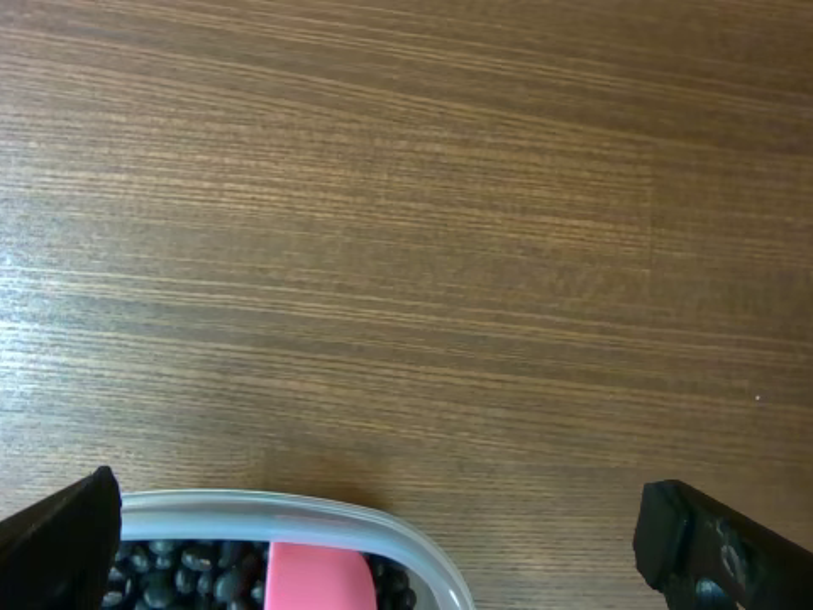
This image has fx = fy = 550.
(1) Report fingertip-to-pink scoop at column 319, row 576 range. Use inches.
Solution: 3.7
